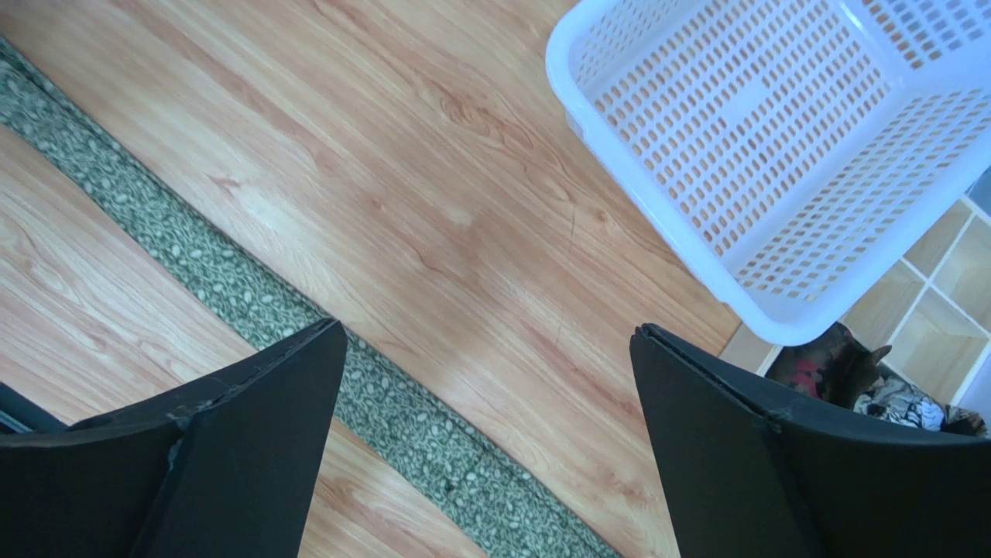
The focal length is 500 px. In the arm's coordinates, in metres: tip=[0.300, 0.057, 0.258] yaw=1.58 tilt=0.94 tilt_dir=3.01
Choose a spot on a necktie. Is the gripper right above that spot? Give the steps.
Necktie: at (420, 437)
Where the gripper would land: (434, 313)
Offset right in the picture ≈ -0.012 m
Offset up in the picture ≈ -0.094 m
Picture right, in the arm's axes = (cos(yaw), sin(yaw)) = (cos(1.58), sin(1.58)) = (-0.009, 1.000)
Picture up, in the arm's axes = (-sin(yaw), cos(yaw)) = (-1.000, -0.009)
Move = offset right × picture right + offset up × picture up = -0.012 × (-0.009, 1.000) + (-0.094) × (-1.000, -0.009) = (0.094, -0.011) m
Target = tip + move = (0.300, 0.057) + (0.094, -0.011) = (0.394, 0.046) m
Distance to move = √(0.094² + (-0.011)²) = 0.095 m
Lined up (within 0.02 m)? 0.095 ≥ 0.02, so no
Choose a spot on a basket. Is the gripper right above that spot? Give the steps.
Basket: at (698, 152)
Where the gripper would land: (434, 313)
Offset right in the picture ≈ 0.224 m
Offset up in the picture ≈ 0.134 m
Picture right, in the arm's axes = (cos(yaw), sin(yaw)) = (cos(1.58), sin(1.58)) = (-0.009, 1.000)
Picture up, in the arm's axes = (-sin(yaw), cos(yaw)) = (-1.000, -0.009)
Move = offset right × picture right + offset up × picture up = 0.224 × (-0.009, 1.000) + 0.134 × (-1.000, -0.009) = (-0.136, 0.223) m
Target = tip + move = (0.300, 0.057) + (-0.136, 0.223) = (0.164, 0.280) m
Distance to move = √((-0.136)² + 0.223²) = 0.261 m
Lined up (within 0.02 m)? 0.261 ≥ 0.02, so no
